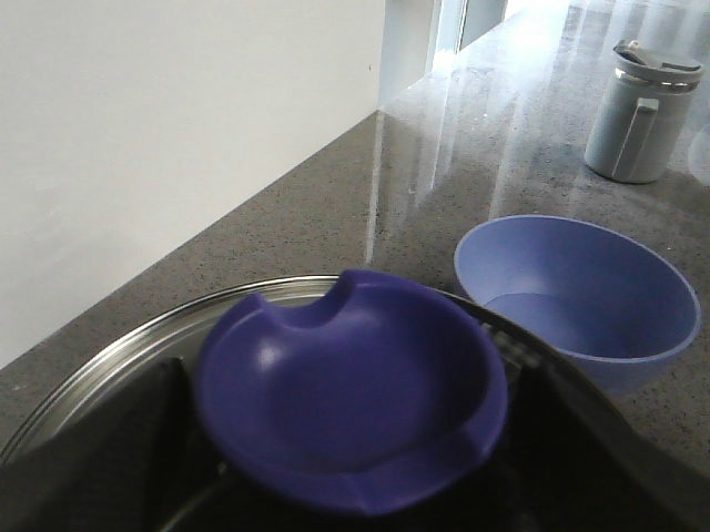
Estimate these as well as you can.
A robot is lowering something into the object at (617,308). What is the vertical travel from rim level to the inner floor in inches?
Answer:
approximately 2 inches
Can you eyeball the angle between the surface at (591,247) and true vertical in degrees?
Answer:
approximately 1 degree
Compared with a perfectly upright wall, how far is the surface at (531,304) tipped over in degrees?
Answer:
approximately 81 degrees
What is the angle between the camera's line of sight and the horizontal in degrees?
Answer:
approximately 37 degrees
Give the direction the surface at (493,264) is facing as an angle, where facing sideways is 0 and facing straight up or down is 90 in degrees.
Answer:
approximately 24 degrees
